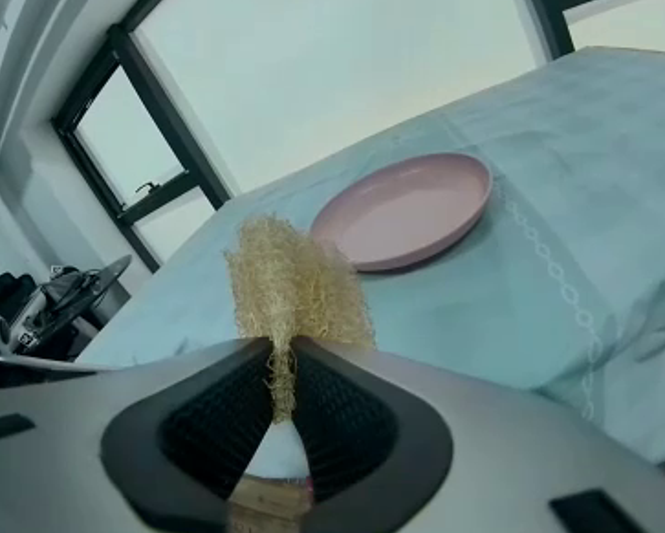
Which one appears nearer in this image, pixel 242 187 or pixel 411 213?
pixel 411 213

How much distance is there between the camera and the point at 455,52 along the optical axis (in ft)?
2.64

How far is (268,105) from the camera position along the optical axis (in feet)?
3.37

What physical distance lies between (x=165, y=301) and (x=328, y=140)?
91.7 cm

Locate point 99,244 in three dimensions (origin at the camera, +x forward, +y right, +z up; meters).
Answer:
(1.444, -1.519, 0.075)

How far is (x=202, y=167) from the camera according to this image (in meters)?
1.19

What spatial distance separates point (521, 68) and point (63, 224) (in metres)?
2.63

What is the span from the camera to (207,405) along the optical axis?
0.07 m

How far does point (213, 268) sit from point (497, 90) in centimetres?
86.4

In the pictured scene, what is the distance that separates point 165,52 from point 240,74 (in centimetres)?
42.7

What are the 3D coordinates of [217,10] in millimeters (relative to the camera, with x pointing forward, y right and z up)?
(757, -445, 1041)

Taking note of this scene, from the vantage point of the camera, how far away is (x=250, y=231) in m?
0.12

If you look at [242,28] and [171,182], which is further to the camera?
[171,182]

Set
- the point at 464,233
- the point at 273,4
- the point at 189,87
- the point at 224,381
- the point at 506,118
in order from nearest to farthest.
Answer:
1. the point at 224,381
2. the point at 464,233
3. the point at 506,118
4. the point at 273,4
5. the point at 189,87

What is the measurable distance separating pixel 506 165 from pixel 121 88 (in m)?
1.67

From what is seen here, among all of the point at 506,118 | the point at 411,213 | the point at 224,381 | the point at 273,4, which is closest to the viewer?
the point at 224,381

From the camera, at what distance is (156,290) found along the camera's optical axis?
583 millimetres

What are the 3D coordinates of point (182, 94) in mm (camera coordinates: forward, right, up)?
(1019, -708, 807)

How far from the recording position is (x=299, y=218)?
1.788ft

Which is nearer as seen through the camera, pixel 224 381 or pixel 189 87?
pixel 224 381

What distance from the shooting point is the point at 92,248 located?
1.40 m

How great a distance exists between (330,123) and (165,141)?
0.89 m

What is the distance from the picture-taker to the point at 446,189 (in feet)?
1.23
